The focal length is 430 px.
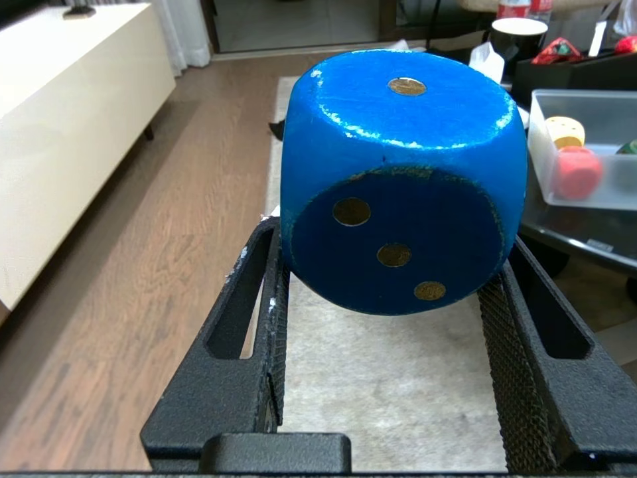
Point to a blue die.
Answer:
(403, 180)

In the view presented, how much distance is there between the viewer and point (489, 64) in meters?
0.628

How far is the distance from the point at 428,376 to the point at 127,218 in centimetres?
94.1

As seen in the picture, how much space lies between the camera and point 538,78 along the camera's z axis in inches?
26.05

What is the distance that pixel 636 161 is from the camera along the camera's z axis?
1.464 feet

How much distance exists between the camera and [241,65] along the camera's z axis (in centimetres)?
218.2

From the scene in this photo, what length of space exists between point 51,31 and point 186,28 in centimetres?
92.2

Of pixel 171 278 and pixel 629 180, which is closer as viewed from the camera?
pixel 629 180

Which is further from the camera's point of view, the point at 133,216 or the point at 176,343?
the point at 133,216

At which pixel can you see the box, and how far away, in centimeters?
(636, 189), 47.1 centimeters

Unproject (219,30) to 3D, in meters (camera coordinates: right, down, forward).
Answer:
(-0.567, -1.194, 2.530)

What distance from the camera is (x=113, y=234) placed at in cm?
121.9

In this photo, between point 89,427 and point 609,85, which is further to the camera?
point 89,427

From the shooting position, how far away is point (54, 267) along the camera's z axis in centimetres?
113.1

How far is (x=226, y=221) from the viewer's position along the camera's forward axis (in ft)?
4.013

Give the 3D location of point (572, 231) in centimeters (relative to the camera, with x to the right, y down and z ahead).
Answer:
(29.0, -0.9, 47.7)

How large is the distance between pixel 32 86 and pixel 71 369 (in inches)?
23.97

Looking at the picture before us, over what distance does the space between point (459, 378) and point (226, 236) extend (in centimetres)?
68.7

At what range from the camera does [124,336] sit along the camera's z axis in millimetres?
952
